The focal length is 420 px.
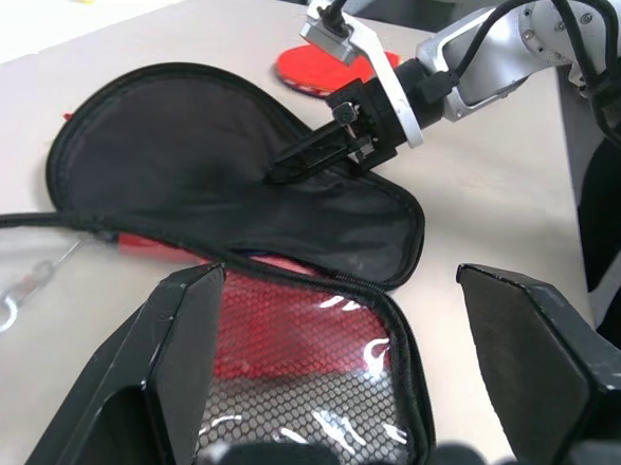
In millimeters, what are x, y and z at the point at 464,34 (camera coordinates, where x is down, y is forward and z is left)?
(-128, 269, -100)

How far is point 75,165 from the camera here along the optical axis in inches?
11.83

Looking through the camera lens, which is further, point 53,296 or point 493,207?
point 493,207

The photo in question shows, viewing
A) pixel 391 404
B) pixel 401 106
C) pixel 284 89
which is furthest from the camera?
pixel 284 89

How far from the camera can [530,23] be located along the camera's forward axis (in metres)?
0.251

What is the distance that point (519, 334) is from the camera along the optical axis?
0.074m

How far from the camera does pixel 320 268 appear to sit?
25.5 centimetres

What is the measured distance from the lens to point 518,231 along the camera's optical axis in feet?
1.092

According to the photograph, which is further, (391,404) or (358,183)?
(358,183)

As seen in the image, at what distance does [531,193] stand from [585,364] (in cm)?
35.4

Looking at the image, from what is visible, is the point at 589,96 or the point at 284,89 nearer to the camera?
the point at 589,96

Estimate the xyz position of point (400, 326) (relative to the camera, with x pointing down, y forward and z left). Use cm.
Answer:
(5.0, 21.9, -4.7)

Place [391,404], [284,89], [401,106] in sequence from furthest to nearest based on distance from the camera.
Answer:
[284,89] > [401,106] > [391,404]

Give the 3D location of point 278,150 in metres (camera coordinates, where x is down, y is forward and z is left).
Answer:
(-0.068, 0.348, 0.026)

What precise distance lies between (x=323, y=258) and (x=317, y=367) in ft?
0.285

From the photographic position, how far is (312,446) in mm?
53

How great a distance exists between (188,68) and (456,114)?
215 mm

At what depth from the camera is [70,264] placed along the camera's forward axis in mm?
266

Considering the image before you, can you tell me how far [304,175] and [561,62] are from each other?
183 mm

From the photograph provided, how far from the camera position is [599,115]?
252 mm

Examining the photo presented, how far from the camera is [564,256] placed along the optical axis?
1.044ft

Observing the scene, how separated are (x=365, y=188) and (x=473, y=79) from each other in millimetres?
110

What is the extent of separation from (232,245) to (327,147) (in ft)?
0.332
